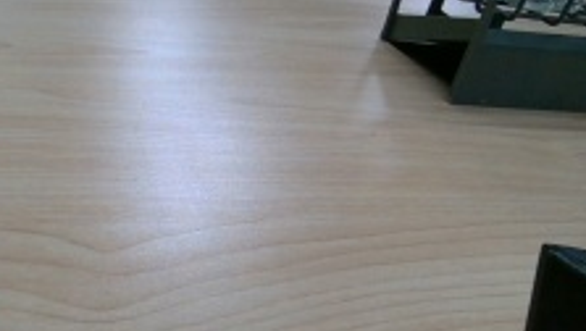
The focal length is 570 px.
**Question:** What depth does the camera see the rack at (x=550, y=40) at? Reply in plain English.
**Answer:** The z-distance from the camera to the rack at (x=550, y=40) is 13.3 in.

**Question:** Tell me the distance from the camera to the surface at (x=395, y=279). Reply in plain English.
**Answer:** The distance between the camera and the surface at (x=395, y=279) comes out to 7.9 in.

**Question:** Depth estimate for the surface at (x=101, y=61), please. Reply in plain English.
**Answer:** From the lens, the surface at (x=101, y=61) is about 11.4 in away.

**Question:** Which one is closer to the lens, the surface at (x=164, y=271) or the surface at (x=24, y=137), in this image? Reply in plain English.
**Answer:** Between the surface at (x=164, y=271) and the surface at (x=24, y=137), the one closer to the camera is the surface at (x=164, y=271).

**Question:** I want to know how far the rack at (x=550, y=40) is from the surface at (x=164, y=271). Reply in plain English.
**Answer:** Straight-line distance, the rack at (x=550, y=40) to the surface at (x=164, y=271): 10.1 in.

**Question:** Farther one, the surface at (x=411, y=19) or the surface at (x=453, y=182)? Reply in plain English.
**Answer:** Of the surface at (x=411, y=19) and the surface at (x=453, y=182), the camera is farther from the surface at (x=411, y=19).

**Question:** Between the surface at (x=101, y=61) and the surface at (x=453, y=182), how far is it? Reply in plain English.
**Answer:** The distance of the surface at (x=453, y=182) from the surface at (x=101, y=61) is about 7.1 in.

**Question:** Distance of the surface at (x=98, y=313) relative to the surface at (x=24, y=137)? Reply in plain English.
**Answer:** As the crow flies, the surface at (x=24, y=137) to the surface at (x=98, y=313) is 3.9 in.

